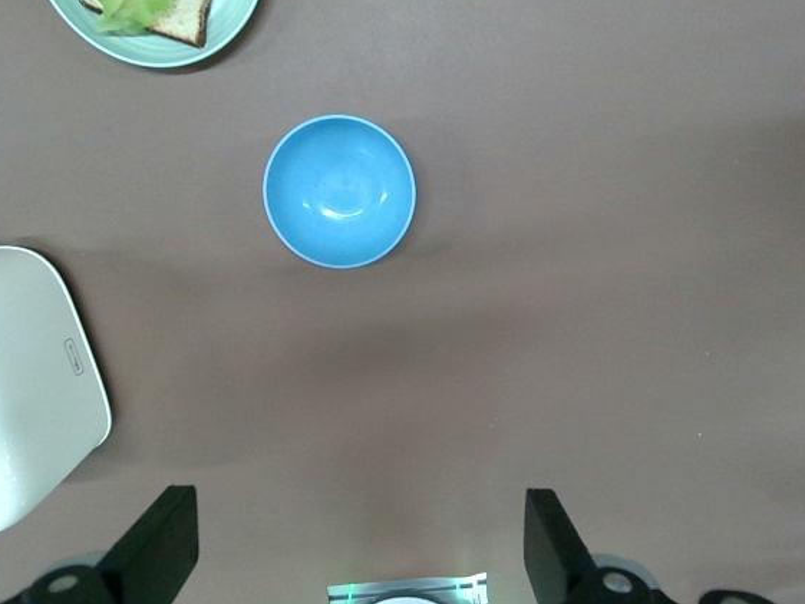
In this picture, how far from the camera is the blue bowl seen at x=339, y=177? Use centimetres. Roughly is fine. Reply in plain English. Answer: The blue bowl seen at x=339, y=177 has a depth from the camera of 52 cm.
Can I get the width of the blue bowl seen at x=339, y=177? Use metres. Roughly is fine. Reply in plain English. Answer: The estimated width of the blue bowl seen at x=339, y=177 is 0.13 m.
